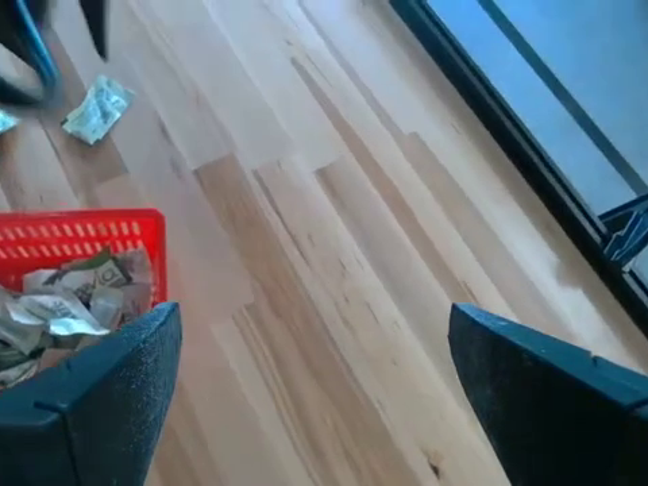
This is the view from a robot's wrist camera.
**Question:** left shift needed to align gripper with the red perforated plastic basket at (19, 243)?
(A) Yes (B) No
**Answer:** A

**Question:** Determine the axial distance between the fingertips and the red perforated plastic basket.
(A) 26.1 cm (B) 17.1 cm
**Answer:** B

